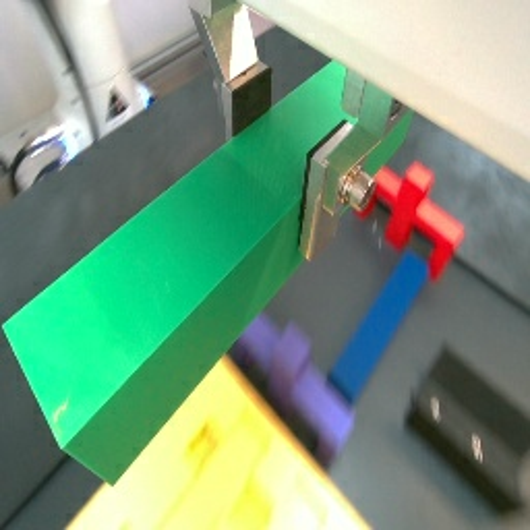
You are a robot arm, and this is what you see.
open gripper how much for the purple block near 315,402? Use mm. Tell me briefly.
Best guess: 46 mm.
